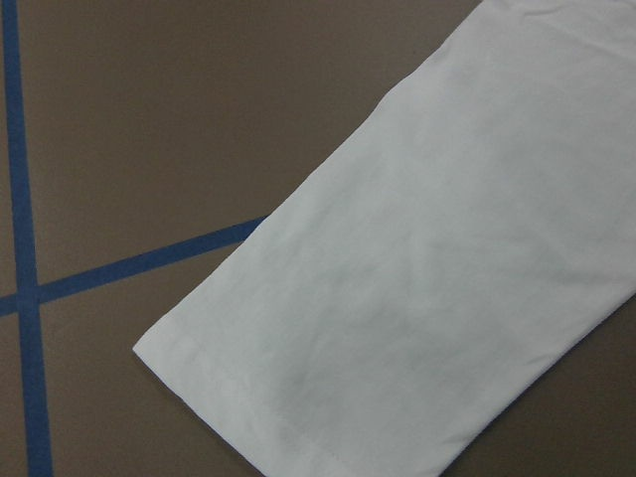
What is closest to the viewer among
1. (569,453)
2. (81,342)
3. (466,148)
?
(569,453)

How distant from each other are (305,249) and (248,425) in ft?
0.272

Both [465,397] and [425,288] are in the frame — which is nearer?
[465,397]

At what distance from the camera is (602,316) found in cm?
20.7

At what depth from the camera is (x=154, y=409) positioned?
19.7 cm

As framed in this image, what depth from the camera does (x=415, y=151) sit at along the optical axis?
0.811 feet

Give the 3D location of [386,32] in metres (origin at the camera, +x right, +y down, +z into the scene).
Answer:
(0.042, -0.129, 0.286)

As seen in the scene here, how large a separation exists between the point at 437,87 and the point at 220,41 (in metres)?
0.136

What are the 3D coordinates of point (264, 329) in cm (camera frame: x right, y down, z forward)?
(-2.4, 4.0, 20.9)

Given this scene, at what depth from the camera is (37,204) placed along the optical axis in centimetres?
24.2

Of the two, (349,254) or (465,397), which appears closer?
(465,397)

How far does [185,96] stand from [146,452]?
0.619 feet

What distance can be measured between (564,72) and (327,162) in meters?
0.150

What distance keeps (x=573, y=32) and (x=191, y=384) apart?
0.294 metres

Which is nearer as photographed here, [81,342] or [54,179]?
[81,342]

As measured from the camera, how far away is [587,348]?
0.201 meters

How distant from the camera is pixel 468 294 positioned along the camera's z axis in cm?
21.3

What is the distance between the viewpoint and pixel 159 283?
0.221 m

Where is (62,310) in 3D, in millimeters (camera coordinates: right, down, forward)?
(-120, 33, 217)

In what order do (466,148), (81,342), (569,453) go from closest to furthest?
(569,453) → (81,342) → (466,148)

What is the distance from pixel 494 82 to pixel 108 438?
0.874 feet

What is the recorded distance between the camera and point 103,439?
0.192 meters

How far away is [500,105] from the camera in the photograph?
25.8 centimetres
